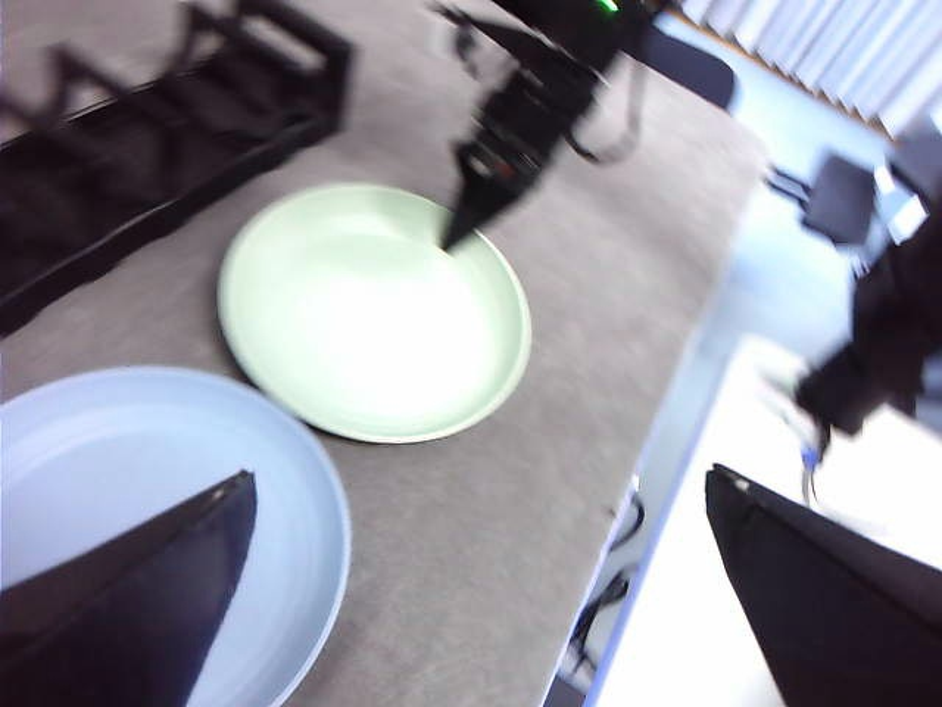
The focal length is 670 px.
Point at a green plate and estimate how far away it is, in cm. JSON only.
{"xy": [380, 335], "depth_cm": 45.9}
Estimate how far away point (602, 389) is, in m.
0.49
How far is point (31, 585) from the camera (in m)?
0.09
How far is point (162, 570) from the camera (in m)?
0.10
